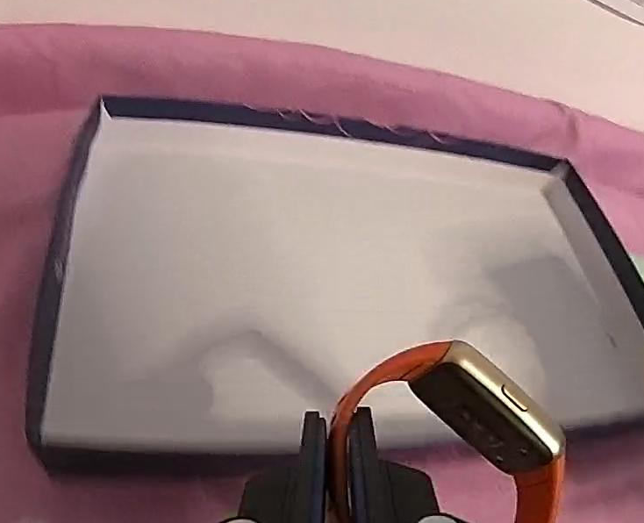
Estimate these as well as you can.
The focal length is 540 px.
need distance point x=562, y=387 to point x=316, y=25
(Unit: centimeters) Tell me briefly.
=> Estimated: 26.3cm.
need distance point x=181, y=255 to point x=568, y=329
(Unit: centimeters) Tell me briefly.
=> Estimated: 20.4cm.
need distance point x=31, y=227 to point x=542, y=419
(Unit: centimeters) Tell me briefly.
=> Estimated: 22.2cm.
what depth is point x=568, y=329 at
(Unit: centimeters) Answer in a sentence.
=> The camera is 27.1cm from point x=568, y=329.
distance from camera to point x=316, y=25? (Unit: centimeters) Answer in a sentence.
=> The depth is 33.1cm.
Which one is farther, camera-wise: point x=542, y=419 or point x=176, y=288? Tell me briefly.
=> Point x=176, y=288, I'd say.
